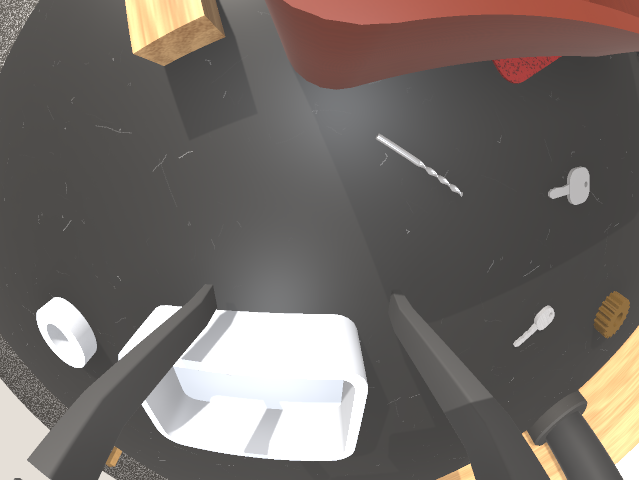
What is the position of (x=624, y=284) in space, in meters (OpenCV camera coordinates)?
(0.307, 0.045, 0.157)

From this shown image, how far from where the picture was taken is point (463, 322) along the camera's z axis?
0.520 feet

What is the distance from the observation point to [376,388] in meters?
0.177

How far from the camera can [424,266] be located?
0.474ft

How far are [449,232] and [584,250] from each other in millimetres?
131

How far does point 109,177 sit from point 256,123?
0.304 feet

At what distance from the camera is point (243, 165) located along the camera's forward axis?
126mm

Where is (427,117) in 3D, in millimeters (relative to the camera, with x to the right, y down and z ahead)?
(52, -58, 118)

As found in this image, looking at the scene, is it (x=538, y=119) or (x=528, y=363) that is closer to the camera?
(x=538, y=119)

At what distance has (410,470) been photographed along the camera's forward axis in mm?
237

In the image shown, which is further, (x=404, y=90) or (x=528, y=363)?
(x=528, y=363)

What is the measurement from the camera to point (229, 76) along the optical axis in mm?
111

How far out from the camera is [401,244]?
0.140 metres

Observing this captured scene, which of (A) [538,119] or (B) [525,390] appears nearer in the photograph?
(A) [538,119]

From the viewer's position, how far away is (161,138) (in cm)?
12.0

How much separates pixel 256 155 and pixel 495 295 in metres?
0.164

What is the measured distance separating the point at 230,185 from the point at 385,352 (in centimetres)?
13.5
